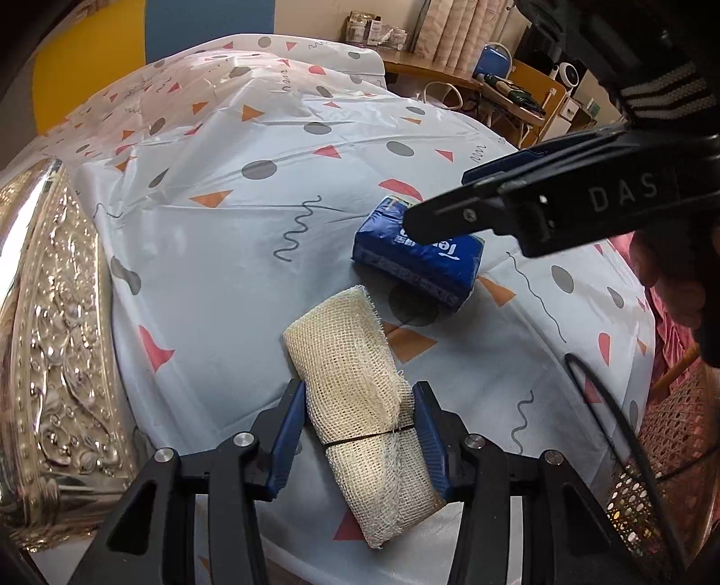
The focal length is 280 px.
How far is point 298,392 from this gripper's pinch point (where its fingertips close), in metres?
0.034

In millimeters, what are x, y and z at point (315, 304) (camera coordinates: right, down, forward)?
(-23, -5, 152)

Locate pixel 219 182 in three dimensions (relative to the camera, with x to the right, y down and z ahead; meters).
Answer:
(-0.114, -0.109, 0.190)

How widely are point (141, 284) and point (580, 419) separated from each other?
1.028 feet

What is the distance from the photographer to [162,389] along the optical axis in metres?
0.106

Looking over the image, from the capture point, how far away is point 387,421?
4.02 inches

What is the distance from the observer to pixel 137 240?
5.78 inches

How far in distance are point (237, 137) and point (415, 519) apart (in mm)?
323

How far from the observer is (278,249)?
167 mm

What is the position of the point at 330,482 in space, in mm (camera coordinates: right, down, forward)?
(-12, 75, 107)

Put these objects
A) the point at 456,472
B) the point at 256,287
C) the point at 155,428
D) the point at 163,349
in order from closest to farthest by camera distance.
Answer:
the point at 456,472
the point at 155,428
the point at 163,349
the point at 256,287

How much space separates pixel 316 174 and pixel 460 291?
15.5 centimetres

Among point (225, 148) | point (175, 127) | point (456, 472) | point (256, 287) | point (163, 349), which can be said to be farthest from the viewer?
point (175, 127)

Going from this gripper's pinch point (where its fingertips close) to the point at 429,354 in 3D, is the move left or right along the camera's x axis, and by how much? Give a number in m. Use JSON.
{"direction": "right", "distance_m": 0.040}

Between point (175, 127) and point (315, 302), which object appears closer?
point (315, 302)

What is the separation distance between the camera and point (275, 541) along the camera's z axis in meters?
0.087

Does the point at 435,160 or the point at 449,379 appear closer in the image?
the point at 449,379

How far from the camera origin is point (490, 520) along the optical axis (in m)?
0.043

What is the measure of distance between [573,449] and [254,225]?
0.270 metres

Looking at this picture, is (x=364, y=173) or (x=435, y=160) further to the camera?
(x=435, y=160)

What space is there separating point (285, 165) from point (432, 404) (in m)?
0.220

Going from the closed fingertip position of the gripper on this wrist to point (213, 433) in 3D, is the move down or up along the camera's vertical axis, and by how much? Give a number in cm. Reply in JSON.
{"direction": "down", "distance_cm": 2.1}

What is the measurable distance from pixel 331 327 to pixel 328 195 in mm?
126

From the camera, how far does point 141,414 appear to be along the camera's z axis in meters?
0.094

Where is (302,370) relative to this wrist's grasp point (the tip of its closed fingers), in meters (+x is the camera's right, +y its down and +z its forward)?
(-0.025, -0.010, -0.010)

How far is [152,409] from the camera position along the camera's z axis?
0.323ft

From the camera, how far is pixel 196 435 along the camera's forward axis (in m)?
0.103
